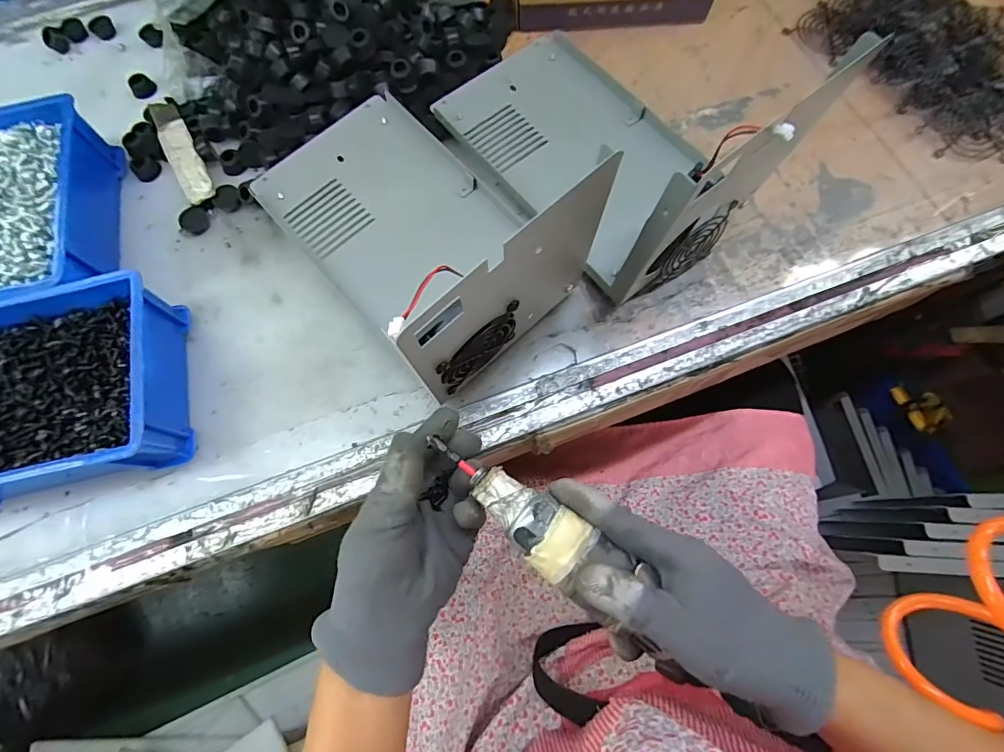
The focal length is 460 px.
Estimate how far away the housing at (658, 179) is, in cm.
37.3
